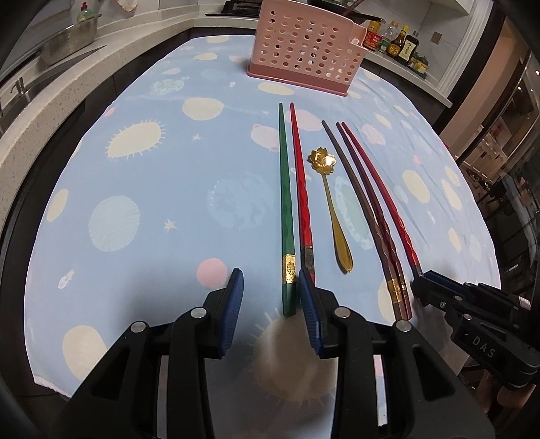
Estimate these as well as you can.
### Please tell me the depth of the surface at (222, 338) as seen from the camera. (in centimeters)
6.9 centimetres

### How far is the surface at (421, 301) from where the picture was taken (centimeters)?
13.8 centimetres

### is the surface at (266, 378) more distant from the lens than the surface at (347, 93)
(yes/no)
no

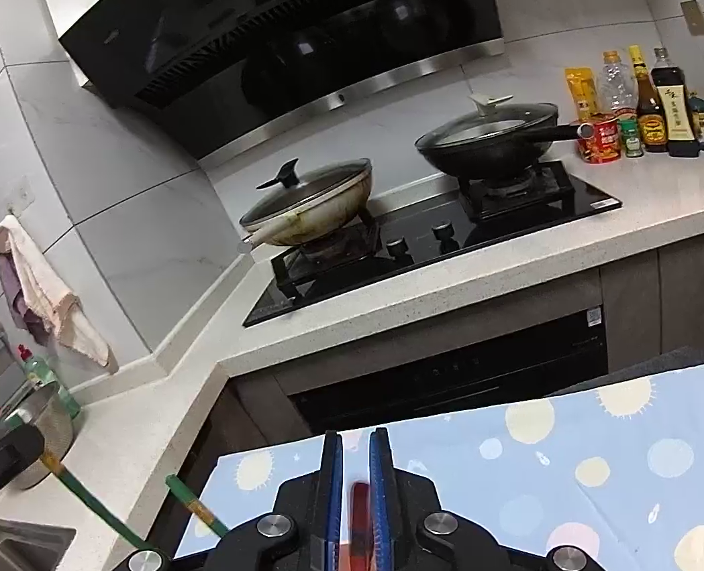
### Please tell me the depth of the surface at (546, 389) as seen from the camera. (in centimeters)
68.2 centimetres

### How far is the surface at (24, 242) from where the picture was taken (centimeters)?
64.2 centimetres

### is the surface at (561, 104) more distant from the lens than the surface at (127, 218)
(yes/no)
yes

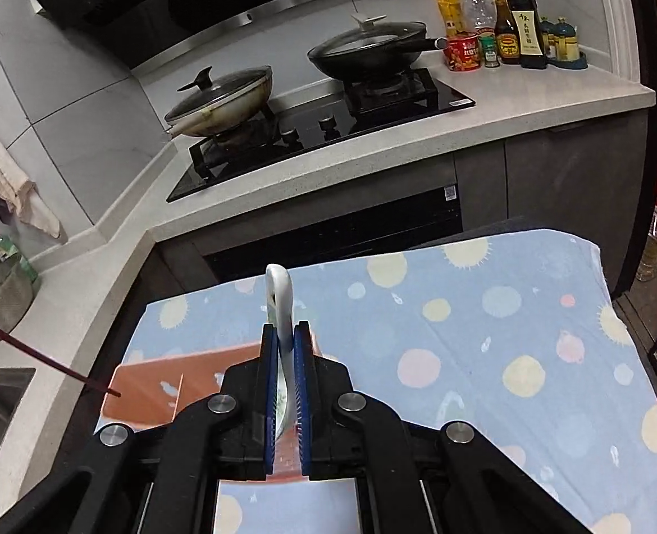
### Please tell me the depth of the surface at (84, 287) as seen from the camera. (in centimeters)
59.5 centimetres

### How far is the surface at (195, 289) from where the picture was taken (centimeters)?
83.1 centimetres

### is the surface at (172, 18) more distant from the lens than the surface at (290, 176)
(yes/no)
yes

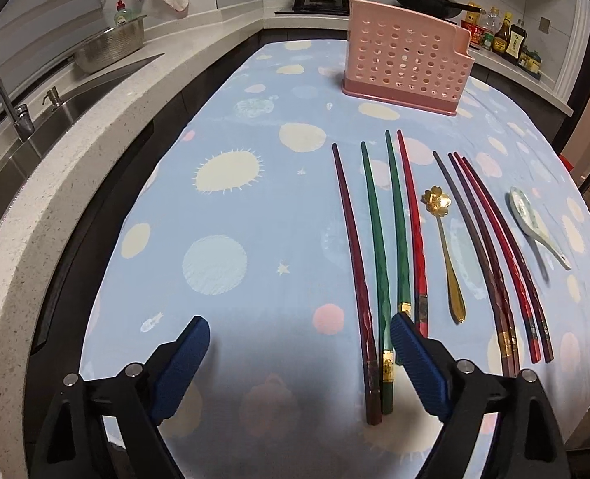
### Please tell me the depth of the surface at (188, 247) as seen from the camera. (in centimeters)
18.0 centimetres

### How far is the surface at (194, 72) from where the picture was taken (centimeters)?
32.1 centimetres

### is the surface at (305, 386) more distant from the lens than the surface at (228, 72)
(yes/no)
no

